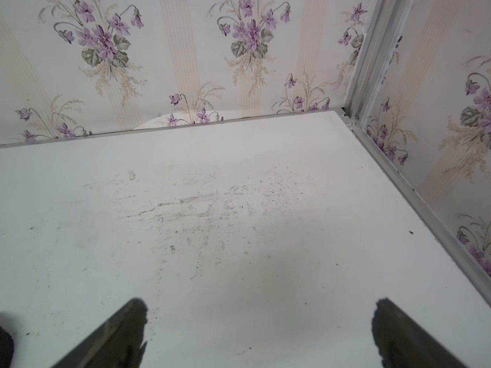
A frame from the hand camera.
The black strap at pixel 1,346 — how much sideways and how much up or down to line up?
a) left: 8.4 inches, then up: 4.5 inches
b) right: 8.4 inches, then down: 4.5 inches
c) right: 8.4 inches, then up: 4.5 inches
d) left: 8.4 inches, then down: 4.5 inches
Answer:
d)
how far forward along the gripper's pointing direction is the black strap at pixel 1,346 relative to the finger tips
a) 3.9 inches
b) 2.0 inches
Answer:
b)
